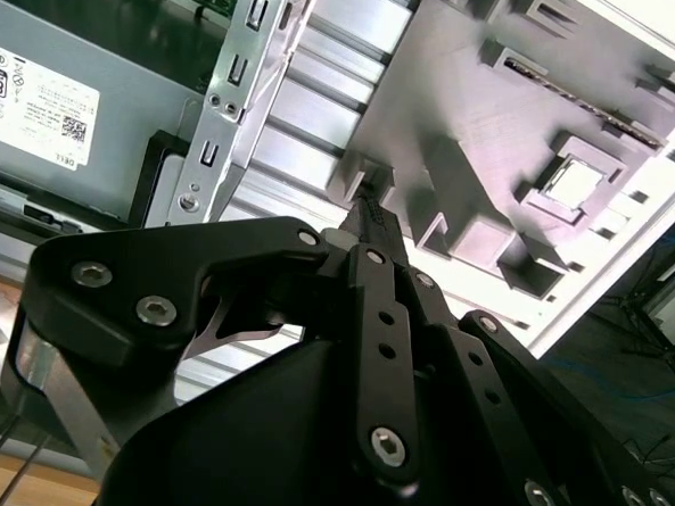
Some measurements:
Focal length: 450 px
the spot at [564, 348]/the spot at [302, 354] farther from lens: spot at [564, 348]
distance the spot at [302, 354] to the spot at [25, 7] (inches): 7.6
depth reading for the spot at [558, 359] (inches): 63.6
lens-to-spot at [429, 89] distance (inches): 13.2
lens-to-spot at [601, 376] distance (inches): 65.1
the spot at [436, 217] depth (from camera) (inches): 13.6
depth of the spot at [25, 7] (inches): 7.1
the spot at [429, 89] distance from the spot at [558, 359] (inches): 61.3
